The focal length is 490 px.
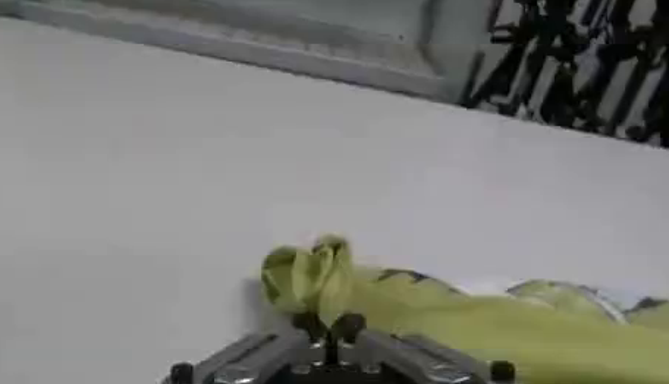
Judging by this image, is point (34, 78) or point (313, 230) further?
point (34, 78)

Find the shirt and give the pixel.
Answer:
[311,277]

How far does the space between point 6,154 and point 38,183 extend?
4.7cm

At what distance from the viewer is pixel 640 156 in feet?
2.012

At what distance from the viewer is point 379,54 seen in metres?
1.167

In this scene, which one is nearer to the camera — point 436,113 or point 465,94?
point 436,113

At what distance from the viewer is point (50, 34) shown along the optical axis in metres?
0.571

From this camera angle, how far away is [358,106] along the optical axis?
566mm

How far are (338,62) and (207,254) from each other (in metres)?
0.813

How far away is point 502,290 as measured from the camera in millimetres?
308

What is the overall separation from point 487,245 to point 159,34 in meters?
0.891

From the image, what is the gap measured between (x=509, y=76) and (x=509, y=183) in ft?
2.857

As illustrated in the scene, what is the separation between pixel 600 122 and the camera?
1257mm

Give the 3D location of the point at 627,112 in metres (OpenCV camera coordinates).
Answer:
(0.733, -0.200, 1.274)

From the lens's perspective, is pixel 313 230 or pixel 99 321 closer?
pixel 99 321

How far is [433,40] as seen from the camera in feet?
3.952

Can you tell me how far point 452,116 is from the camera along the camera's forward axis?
60.3 centimetres

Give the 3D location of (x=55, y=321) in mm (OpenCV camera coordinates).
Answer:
(-127, 59, 209)
